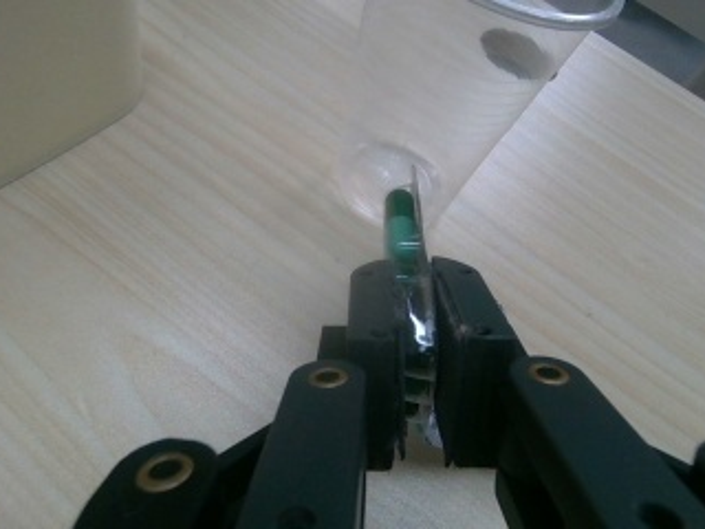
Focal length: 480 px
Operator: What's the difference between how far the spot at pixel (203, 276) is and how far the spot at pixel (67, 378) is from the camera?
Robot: The spot at pixel (203, 276) is farther by 2.5 centimetres.
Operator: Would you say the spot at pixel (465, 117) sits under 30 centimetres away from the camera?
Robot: Yes
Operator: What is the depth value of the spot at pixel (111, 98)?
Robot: Maybe 16.9 centimetres.
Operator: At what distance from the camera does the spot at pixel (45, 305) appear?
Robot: About 13.9 centimetres from the camera.
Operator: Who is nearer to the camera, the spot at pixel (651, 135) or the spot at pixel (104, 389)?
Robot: It looks like the spot at pixel (104, 389) is nearer.
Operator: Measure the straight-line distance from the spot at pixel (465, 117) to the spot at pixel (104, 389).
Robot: 12.6 centimetres or so.
